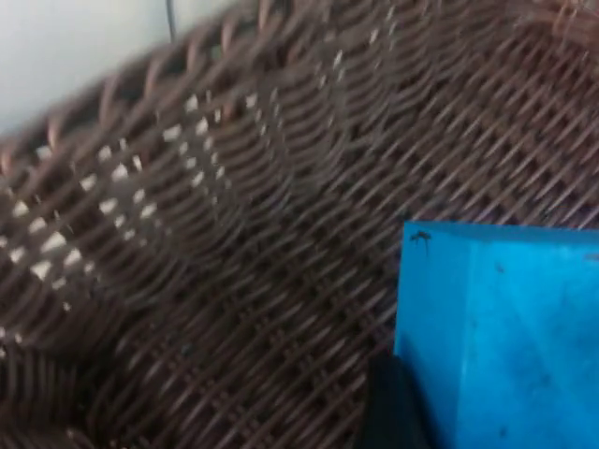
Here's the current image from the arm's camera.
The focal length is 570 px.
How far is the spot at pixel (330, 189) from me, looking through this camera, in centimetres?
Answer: 18.9
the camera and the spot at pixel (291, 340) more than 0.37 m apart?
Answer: No
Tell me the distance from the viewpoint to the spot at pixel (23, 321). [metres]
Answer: 0.134
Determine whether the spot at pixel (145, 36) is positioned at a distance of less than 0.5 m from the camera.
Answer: Yes
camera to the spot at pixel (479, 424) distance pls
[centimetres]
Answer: 9.0
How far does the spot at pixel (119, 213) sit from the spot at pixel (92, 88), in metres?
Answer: 0.030
